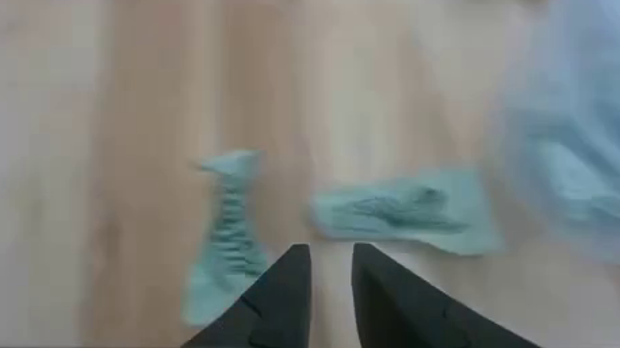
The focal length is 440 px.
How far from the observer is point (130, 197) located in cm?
14.8

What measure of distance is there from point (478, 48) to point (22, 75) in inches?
7.03

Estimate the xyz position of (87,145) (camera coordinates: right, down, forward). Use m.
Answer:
(-0.081, -0.010, 0.155)

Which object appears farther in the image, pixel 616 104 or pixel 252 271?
pixel 616 104

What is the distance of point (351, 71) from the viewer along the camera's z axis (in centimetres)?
17.0

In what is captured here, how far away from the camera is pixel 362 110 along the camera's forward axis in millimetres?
164

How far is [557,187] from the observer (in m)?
0.148

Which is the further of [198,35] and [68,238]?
[198,35]

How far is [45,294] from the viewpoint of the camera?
13.5 centimetres

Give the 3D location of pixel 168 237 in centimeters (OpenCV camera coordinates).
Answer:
(-4.7, 2.1, 14.3)

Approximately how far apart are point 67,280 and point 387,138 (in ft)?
0.390

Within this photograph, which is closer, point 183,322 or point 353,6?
point 183,322

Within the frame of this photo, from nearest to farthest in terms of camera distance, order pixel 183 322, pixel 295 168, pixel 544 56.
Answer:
pixel 183 322, pixel 295 168, pixel 544 56

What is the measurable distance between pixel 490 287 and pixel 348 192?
0.178ft

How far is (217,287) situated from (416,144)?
85 millimetres

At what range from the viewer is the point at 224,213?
0.142 metres

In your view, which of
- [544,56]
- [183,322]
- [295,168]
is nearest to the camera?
[183,322]

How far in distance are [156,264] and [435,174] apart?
99 millimetres

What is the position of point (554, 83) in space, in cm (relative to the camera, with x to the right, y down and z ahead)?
(9.0, -3.3, 16.6)

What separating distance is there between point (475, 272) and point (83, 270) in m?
0.127

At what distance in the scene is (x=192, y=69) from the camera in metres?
0.168

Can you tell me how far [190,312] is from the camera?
5.23 inches

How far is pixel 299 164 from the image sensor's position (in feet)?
0.509
